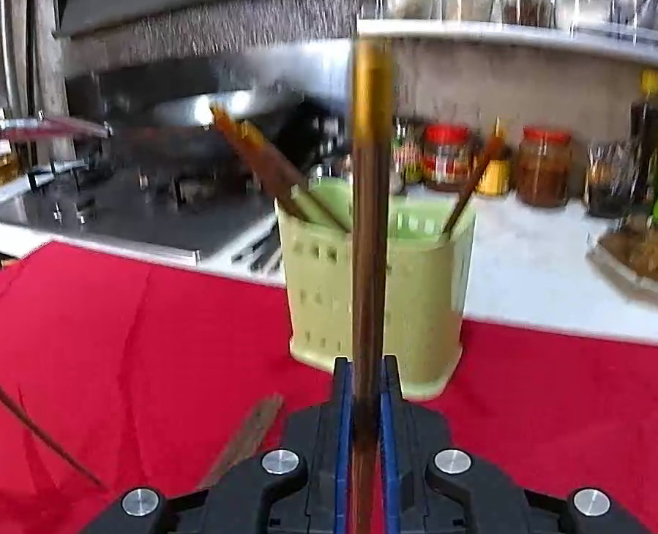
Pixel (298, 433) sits 3 inches from the camera.
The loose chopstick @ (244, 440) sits 12 inches from the camera.
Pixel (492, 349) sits 15 inches from the camera.
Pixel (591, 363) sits 14 inches from the camera.
